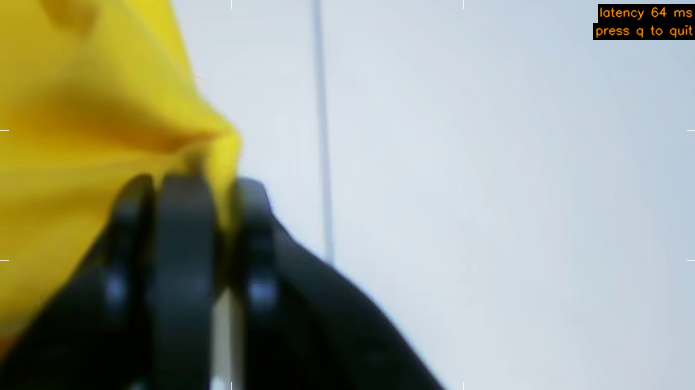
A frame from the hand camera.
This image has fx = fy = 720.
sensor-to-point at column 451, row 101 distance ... 23.9 cm
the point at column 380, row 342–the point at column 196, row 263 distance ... 2.5 cm
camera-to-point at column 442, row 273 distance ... 23.0 cm
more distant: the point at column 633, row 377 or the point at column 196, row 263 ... the point at column 633, row 377
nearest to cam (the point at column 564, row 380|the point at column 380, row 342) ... the point at column 380, row 342
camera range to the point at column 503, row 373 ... 22.6 cm
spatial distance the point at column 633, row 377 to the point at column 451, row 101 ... 9.9 cm
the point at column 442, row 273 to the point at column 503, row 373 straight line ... 3.5 cm
